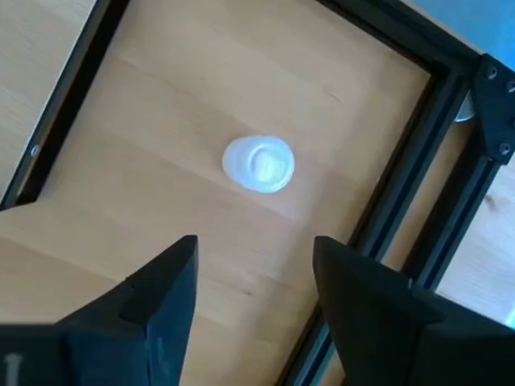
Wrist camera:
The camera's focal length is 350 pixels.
Q1. how far do the fingers have to go forward to get to the single white bottle
(in inches) Leave out the unit.
A1. 3.6

Q2. How far must I translate sideways so my jaws align with the single white bottle (inches)? Leave out the unit. Use signs: + is right.
A2. 0.3

